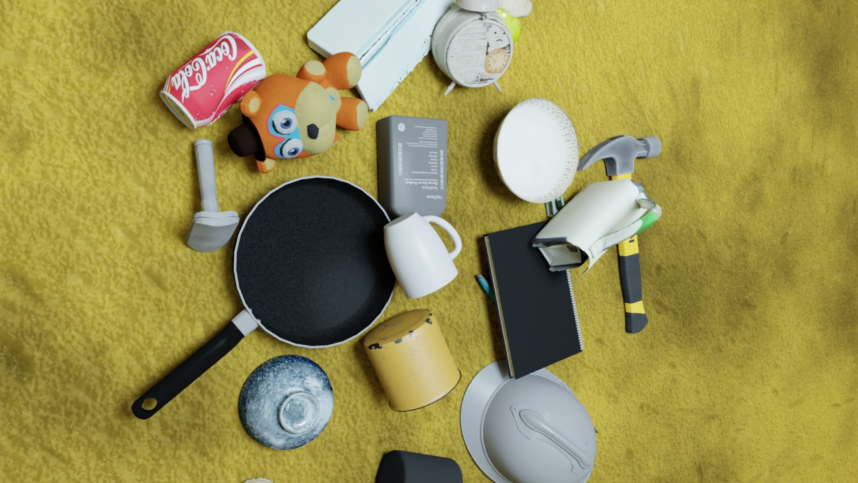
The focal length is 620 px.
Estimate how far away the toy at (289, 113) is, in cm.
70.5
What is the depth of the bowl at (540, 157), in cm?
87.7
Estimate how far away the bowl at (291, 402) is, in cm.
72.7
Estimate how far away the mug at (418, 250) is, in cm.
75.8
